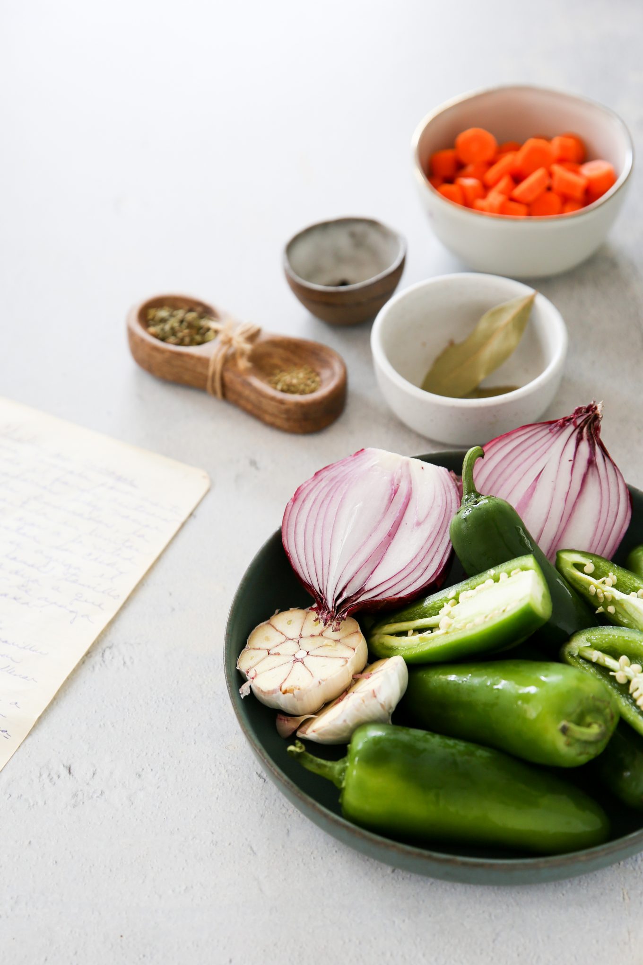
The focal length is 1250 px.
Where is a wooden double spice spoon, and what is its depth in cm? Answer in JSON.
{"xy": [243, 366], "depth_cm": 57.1}
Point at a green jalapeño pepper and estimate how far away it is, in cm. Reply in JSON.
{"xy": [456, 793], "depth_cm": 39.0}
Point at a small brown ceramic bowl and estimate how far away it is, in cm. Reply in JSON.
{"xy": [344, 268], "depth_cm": 62.1}
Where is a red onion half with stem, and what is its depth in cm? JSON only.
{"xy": [370, 530], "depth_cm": 45.5}
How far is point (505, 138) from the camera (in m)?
0.643
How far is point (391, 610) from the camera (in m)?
0.447
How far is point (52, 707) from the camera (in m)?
0.476
